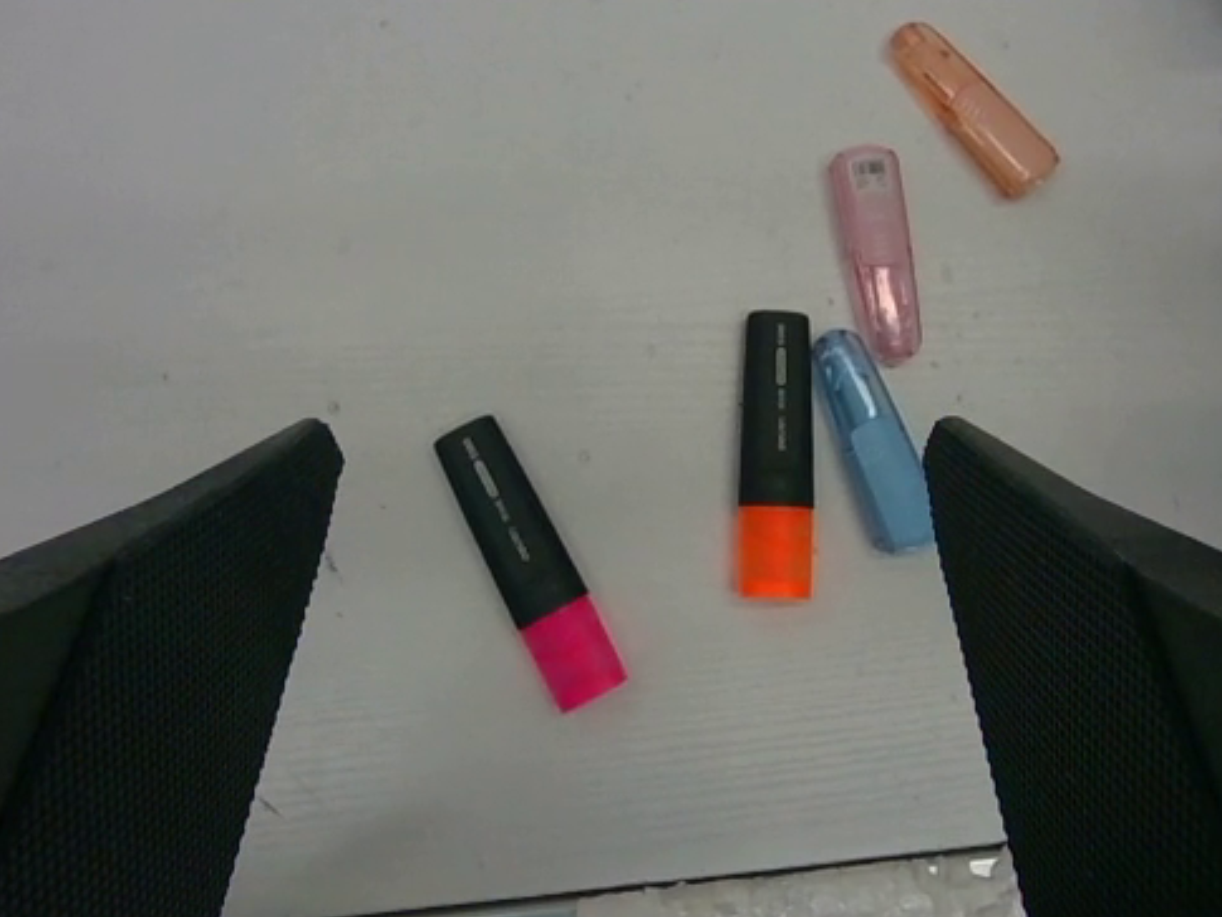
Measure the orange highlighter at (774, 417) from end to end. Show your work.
Physical size ~ 10.4 cm
Endpoints: (774, 311), (774, 598)
Apparent size = 598 - 311 = 287 px
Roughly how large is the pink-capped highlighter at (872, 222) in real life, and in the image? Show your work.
Physical size ~ 8.6 cm
Endpoints: (860, 146), (896, 365)
Apparent size = sqrt((896 - 860)**2 + (365 - 146)**2) = 222 px
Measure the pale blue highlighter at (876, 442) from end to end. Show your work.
Physical size ~ 8.4 cm
Endpoints: (839, 331), (913, 551)
Apparent size = sqrt((913 - 839)**2 + (551 - 331)**2) = 232 px
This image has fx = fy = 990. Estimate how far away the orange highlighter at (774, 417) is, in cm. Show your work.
Distance from the camera = focal length * physical size / apparent size = 990 * 10.4 / 287 = 35.9 cm
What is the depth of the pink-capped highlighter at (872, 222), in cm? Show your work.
Distance from the camera = focal length * physical size / apparent size = 990 * 8.6 / 222 = 38.4 cm
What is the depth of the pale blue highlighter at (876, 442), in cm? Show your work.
Distance from the camera = focal length * physical size / apparent size = 990 * 8.4 / 232 = 35.8 cm
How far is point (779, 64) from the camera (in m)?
0.402
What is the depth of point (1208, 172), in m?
0.410
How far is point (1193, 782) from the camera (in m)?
0.076
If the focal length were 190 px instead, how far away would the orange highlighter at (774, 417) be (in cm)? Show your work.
Distance from the camera = focal length * physical size / apparent size = 190 * 10.4 / 287 = 6.9 cm
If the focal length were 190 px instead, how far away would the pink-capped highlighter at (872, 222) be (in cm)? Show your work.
Distance from the camera = focal length * physical size / apparent size = 190 * 8.6 / 222 = 7.4 cm
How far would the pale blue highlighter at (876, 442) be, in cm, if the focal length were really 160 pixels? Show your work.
Distance from the camera = focal length * physical size / apparent size = 160 * 8.4 / 232 = 5.8 cm
